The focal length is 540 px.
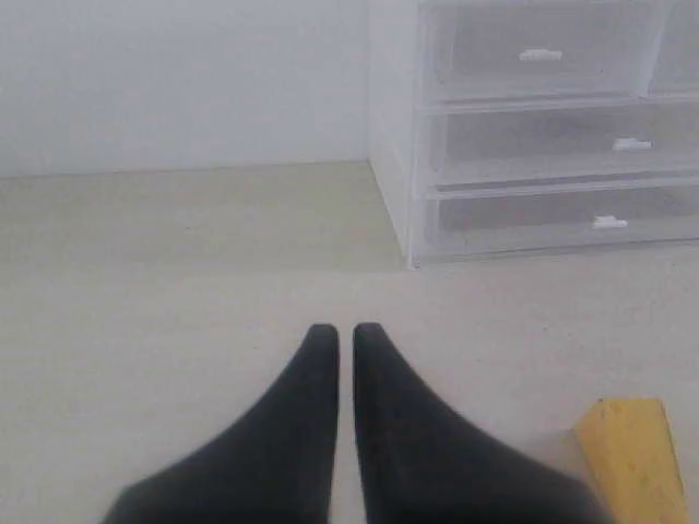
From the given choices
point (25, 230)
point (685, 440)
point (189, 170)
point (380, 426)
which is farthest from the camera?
point (189, 170)

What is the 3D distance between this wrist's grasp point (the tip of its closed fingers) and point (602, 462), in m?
0.236

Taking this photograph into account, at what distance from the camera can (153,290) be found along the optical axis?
0.456 m

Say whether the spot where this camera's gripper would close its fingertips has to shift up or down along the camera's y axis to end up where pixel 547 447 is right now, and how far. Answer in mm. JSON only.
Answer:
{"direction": "down", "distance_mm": 91}

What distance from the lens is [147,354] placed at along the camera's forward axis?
0.391 meters

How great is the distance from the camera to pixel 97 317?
16.84 inches

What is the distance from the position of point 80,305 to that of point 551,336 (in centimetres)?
37.1

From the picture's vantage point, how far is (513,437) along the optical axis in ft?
1.067

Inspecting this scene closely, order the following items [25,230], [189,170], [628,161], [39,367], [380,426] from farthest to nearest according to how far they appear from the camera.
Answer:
[189,170]
[25,230]
[628,161]
[39,367]
[380,426]

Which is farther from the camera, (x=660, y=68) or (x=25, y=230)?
(x=25, y=230)

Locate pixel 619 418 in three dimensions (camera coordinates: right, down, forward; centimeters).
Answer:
(14.5, 9.6, 28.9)

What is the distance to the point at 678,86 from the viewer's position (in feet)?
1.374

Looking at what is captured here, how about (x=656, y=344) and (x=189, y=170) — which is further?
(x=189, y=170)

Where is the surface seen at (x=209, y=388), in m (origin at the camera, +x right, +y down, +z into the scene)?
(-0.093, 0.101, 0.362)

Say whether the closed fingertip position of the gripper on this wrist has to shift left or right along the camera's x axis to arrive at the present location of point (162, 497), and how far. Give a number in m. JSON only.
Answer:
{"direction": "left", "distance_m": 0.020}

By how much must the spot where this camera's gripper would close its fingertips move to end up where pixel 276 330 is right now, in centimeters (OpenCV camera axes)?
(-5.6, 3.9, 29.1)

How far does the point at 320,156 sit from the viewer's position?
66.8cm

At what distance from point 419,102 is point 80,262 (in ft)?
1.101

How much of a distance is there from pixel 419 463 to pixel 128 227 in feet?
1.776

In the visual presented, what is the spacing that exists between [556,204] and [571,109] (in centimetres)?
8.6

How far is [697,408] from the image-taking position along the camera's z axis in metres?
0.341

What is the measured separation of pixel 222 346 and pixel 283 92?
1.099 feet

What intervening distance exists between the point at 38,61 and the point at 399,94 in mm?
401

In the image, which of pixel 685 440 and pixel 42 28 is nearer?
pixel 685 440

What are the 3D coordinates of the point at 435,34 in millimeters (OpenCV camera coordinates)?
(63, -145, 386)

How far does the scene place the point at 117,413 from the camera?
0.345 m

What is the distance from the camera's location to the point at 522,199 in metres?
0.465
